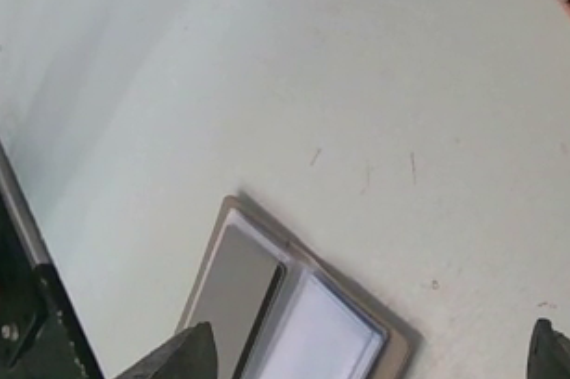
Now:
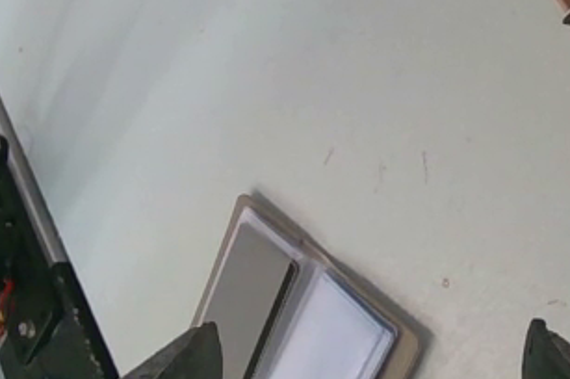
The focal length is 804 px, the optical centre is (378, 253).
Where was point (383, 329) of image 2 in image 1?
[372, 332]
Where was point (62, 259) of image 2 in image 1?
[44, 261]
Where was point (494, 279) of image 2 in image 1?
[484, 281]
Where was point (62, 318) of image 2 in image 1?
[45, 321]
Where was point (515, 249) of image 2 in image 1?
[504, 251]
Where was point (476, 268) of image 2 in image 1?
[465, 270]
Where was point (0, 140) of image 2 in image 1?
out of view
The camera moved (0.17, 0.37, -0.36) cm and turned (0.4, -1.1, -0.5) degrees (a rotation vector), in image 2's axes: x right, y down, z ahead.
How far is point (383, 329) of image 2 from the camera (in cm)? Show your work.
Same point in image 1: (372, 332)
Lens distortion: small
Corrected for the turn = (372, 332) rotated by (-0.4, 1.1, 0.5) degrees = (387, 338)
Disparity in y = 338 - 329 = 9 px, too small to triangulate
Estimated depth ≈ 38.7 cm
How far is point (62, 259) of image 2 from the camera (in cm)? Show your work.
Same point in image 1: (44, 261)
Lens distortion: small
Corrected for the turn = (44, 261) rotated by (-0.4, 1.1, 0.5) degrees = (62, 264)
Disparity in y = 264 - 259 = 5 px, too small to triangulate
Estimated depth ≈ 61.7 cm
